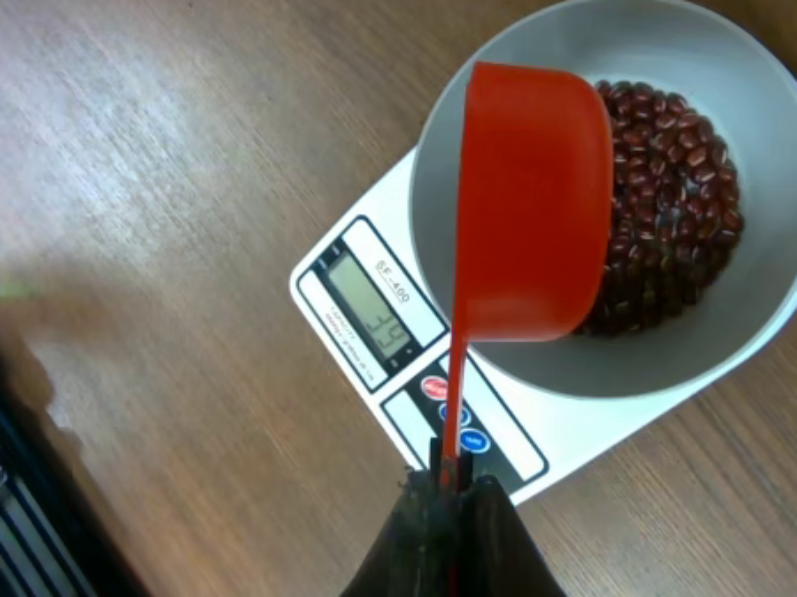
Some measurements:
Which side of the display is the scale at x=537, y=431 on in the image, left or right?
right
Given that the bowl at x=649, y=38 won't move, must the display go left or right to reach it?
right
Moving forward 80 mm, would the gripper's fingertips go farther than the scale at x=537, y=431?
No.
If the robot picked up the bowl at x=649, y=38 and carried it over to the scale at x=537, y=431, would it move up or down in the image?
down
To be at the display, must the bowl at x=649, y=38 go farther from the camera or closer to it?
farther
